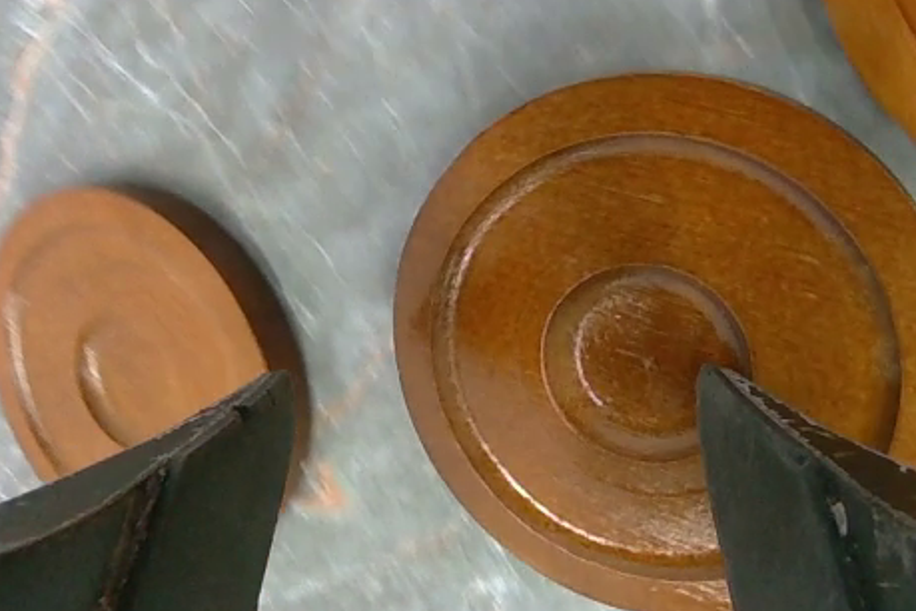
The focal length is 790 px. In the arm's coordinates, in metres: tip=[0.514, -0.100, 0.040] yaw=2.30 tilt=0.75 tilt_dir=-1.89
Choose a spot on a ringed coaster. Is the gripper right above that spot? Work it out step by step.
Ringed coaster: at (637, 230)
Spot straight below the gripper: (525, 371)
Gap right in the image ≈ 0.022 m
Gap up in the image ≈ 0.031 m
Image right, in the arm's axes = (cos(yaw), sin(yaw)) = (cos(2.30), sin(2.30)) = (-0.666, 0.746)
Image up, in the arm's axes = (-sin(yaw), cos(yaw)) = (-0.746, -0.666)
Move = gap right × image right + gap up × image up = 0.022 × (-0.666, 0.746) + 0.031 × (-0.746, -0.666) = (-0.038, -0.004) m
Target = tip + move = (0.514, -0.100) + (-0.038, -0.004) = (0.476, -0.104) m
Length of the move = √((-0.038)² + (-0.004)²) = 0.038 m
Lined up (within 0.02 m)? 0.038 ≥ 0.02, so no
